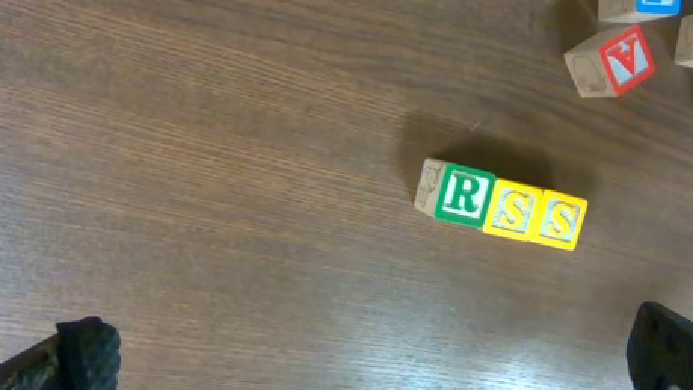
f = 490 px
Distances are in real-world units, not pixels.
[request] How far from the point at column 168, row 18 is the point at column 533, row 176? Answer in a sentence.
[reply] The Euclidean distance from the point at column 533, row 176 to the point at column 168, row 18 measures 22.7 cm.
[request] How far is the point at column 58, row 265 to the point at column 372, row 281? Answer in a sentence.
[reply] The point at column 58, row 265 and the point at column 372, row 281 are 16.6 cm apart.
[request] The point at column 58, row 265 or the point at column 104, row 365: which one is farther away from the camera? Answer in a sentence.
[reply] When the point at column 58, row 265 and the point at column 104, row 365 are compared by camera distance, the farther is the point at column 58, row 265.
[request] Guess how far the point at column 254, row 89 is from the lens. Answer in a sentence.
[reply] The depth of the point at column 254, row 89 is 25.8 cm.
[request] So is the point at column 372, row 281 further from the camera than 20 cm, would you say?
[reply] yes
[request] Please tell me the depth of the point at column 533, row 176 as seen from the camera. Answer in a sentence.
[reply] The point at column 533, row 176 has a depth from the camera of 30.2 cm.
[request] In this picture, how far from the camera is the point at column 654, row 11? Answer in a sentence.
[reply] The image puts the point at column 654, row 11 at a depth of 26.8 cm.
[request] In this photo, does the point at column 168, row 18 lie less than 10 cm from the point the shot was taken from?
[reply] no
